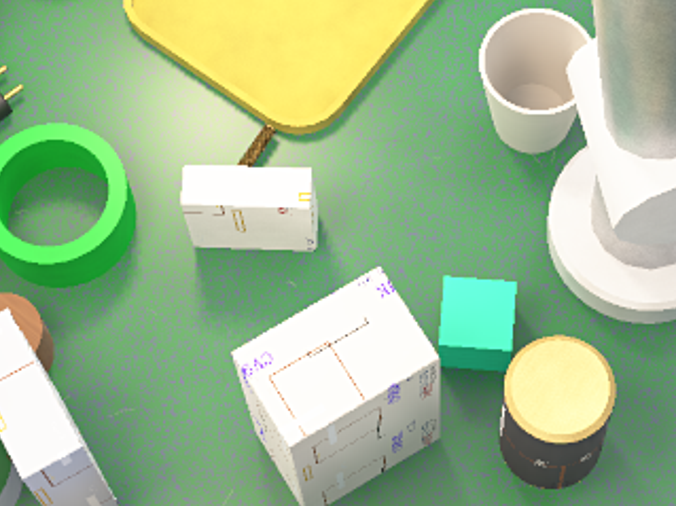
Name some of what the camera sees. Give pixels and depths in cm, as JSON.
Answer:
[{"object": "box", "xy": [251, 208], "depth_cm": 133.7}]

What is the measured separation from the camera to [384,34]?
145.6 centimetres

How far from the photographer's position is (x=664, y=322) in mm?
1377

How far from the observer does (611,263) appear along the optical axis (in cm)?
135.6

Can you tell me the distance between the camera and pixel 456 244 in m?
1.40
